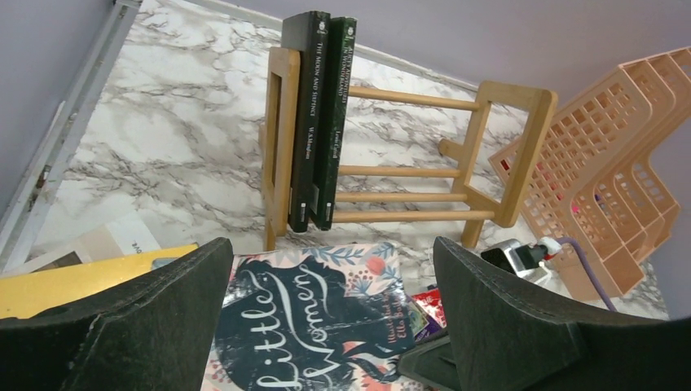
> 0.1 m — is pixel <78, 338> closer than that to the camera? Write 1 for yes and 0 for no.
1
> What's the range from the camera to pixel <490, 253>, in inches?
Roughly 14 in from the viewpoint.
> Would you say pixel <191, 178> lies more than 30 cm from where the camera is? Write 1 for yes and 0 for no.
1
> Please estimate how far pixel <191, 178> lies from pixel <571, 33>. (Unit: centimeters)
Roughly 75 cm in a straight line.
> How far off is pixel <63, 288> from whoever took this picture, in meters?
Close to 0.32 m.
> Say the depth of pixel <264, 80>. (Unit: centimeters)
It's 61 cm away.
